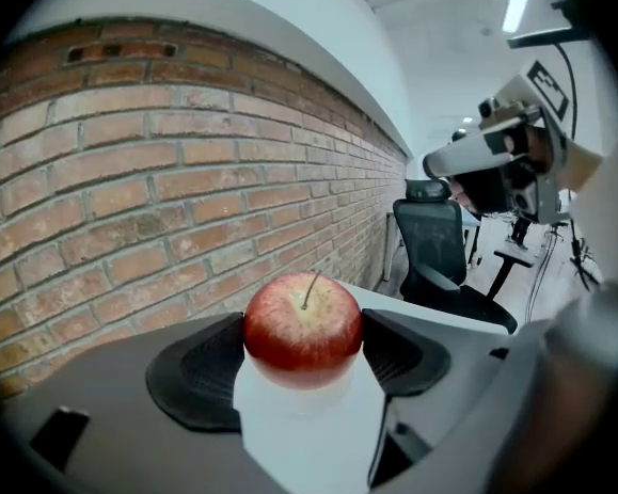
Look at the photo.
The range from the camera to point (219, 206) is 29.9cm.
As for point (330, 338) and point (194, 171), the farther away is point (194, 171).
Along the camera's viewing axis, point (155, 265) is 21.9cm out.
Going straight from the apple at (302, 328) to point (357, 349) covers 3.4cm.
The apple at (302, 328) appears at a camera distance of 6.9cm.
